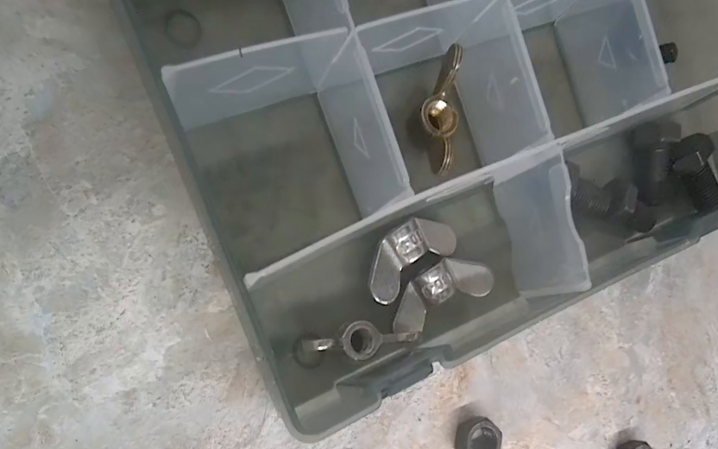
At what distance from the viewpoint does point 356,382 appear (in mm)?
246

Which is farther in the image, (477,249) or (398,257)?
(477,249)

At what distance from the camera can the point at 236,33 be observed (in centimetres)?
28.5

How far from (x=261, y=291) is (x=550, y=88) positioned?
194 millimetres

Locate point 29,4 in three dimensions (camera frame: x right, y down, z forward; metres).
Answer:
(-0.131, -0.078, 0.263)

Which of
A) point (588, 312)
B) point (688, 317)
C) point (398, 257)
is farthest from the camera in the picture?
point (688, 317)

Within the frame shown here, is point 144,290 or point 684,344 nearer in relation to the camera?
point 144,290

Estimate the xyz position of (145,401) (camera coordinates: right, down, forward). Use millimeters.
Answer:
(-90, 71, 240)

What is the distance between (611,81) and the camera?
0.316 m

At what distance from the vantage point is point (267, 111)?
28.2 centimetres

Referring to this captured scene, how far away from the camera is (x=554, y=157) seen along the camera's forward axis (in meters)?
0.261

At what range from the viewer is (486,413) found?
0.943 ft

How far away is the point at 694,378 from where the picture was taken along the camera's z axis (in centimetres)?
33.4

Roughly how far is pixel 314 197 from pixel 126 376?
11.1cm

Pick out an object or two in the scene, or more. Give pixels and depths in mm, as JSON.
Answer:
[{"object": "stubby black screws", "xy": [653, 181], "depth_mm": 329}, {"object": "brass-coloured winged nut", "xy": [439, 114], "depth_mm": 303}]

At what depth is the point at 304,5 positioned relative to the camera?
27.3 centimetres

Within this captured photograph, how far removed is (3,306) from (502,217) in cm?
22.7

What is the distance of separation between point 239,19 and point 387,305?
0.137m
